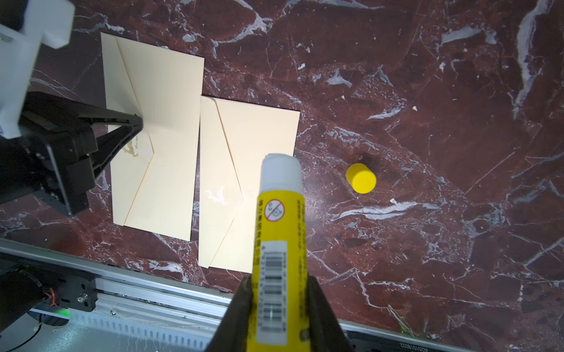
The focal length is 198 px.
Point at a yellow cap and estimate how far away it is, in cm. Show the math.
Pixel: (361, 178)
Opposite edges: (352, 187), (369, 170)
Size in pixels = √((369 - 352)² + (187 - 170)²) = 24 px
Real size ≈ 2.4 cm
Depth = focal length · real size / size in pixels = 198 · 2.4 / 24 = 19.8 cm
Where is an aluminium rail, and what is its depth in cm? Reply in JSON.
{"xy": [158, 292], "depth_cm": 31.7}
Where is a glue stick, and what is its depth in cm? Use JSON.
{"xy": [279, 228], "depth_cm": 8.5}
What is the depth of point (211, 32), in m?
0.199
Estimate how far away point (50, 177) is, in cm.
14.0
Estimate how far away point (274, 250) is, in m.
0.081
